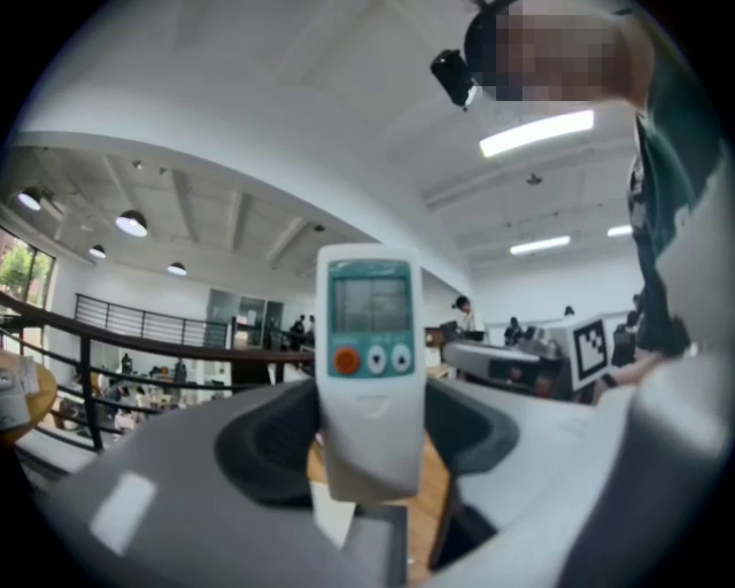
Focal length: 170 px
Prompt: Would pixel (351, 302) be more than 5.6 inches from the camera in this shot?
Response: No.

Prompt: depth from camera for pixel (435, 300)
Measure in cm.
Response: 509.1 centimetres.

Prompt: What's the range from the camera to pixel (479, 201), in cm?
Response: 257.7 centimetres.

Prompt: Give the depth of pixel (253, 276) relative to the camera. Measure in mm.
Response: 5332 millimetres.

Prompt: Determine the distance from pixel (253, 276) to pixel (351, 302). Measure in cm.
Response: 658.9 centimetres.

